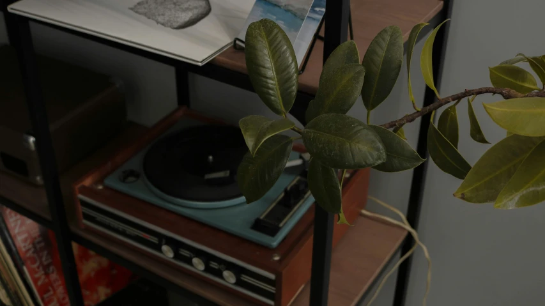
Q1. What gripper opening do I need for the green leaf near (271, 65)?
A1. The estimated width of the green leaf near (271, 65) is 0.07 metres.

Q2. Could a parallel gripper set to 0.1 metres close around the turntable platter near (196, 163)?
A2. No

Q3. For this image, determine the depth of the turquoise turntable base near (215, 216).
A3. The range from the camera to the turquoise turntable base near (215, 216) is 1.86 metres.

